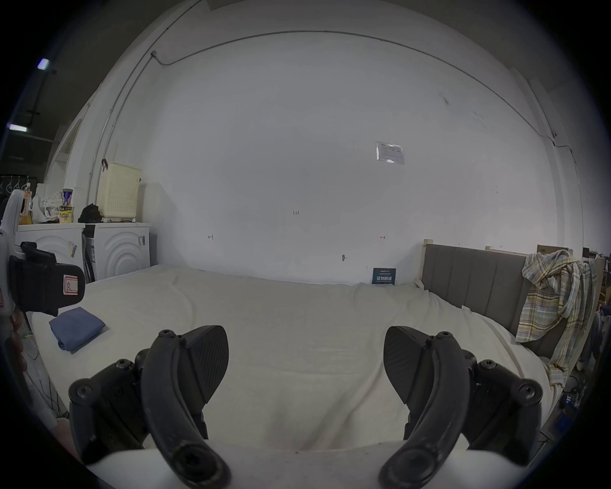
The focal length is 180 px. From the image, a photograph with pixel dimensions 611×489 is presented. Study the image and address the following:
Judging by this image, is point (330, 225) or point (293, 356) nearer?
point (293, 356)

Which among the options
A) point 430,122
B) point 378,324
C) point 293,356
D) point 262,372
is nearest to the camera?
point 262,372

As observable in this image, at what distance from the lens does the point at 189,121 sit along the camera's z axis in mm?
1218

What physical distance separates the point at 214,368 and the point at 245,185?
1.318 metres

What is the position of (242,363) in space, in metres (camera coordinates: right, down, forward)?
(-0.157, 0.295, 0.371)

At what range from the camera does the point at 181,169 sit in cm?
125.1

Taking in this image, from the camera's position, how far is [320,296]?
0.912m

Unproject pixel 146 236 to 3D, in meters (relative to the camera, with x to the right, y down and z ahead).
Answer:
(-1.328, -0.073, 1.128)

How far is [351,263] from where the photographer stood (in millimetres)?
1216

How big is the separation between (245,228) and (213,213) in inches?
11.76

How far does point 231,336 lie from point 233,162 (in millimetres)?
1216

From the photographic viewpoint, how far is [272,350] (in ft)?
1.461

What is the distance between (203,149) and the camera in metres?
1.229

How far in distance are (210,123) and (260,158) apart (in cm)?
65.8

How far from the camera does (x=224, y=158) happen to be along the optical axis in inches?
48.17

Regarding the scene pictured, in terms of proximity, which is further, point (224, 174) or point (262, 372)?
point (224, 174)

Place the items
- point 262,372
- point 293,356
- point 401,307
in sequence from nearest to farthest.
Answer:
point 262,372 → point 293,356 → point 401,307

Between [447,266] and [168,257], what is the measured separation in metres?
2.081

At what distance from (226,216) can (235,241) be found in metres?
0.202

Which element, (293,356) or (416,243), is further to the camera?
(416,243)

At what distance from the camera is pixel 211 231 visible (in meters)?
1.263

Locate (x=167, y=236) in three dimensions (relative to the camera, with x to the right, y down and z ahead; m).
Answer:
(-1.211, -0.077, 1.295)

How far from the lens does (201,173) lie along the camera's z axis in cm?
124.2
